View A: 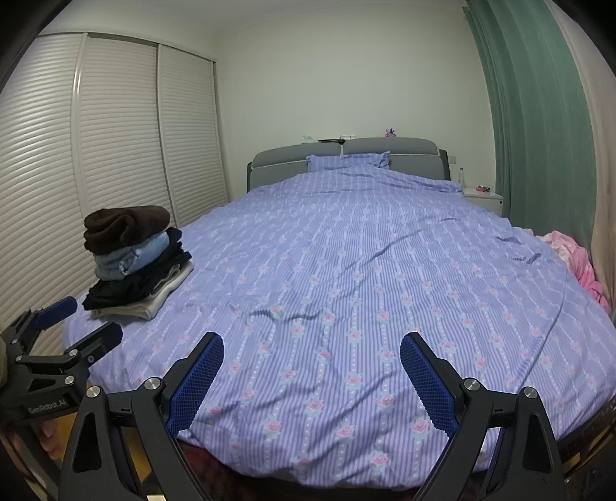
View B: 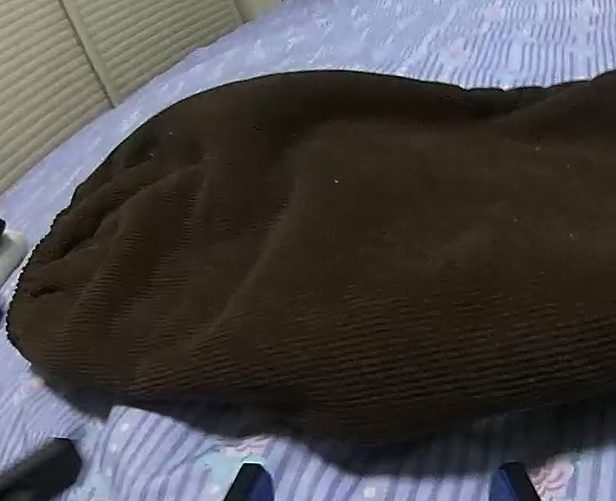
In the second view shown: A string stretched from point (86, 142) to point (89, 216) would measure 59.5 cm.
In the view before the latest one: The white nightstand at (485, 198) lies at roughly 169.3 cm from the camera.
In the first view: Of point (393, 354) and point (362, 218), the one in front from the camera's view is point (393, 354).
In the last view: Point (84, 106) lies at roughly 168.9 cm from the camera.
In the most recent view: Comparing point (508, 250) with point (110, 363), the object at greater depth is point (110, 363).
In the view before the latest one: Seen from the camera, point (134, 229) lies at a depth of 44.3 cm.
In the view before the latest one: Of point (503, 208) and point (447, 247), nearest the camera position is point (447, 247).
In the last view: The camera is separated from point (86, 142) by 79.0 cm.
